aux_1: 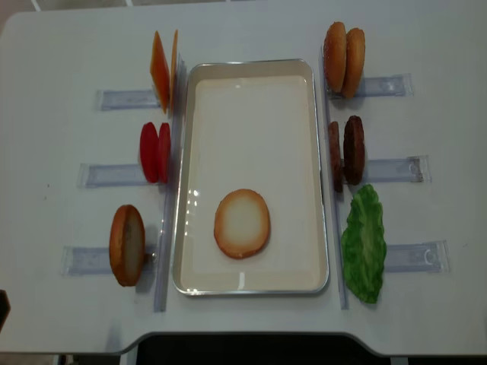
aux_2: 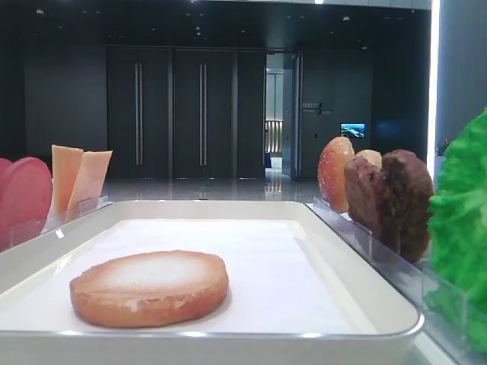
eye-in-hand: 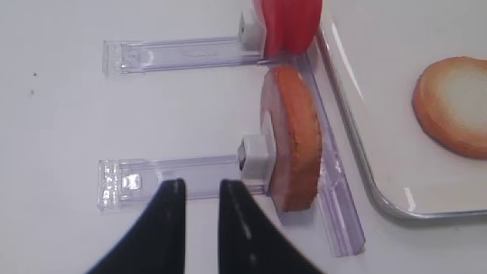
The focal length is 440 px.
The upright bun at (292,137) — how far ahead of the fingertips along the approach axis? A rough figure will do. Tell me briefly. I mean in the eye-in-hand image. 13 cm along the approach axis.
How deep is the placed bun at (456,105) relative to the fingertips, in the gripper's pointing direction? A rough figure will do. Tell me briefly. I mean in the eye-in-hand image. 21 cm.
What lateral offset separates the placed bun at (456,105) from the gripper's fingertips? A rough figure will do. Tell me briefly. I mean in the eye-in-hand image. Should be 20 cm right.
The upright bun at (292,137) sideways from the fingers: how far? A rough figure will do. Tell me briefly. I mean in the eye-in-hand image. For the upright bun at (292,137): 5 cm right.
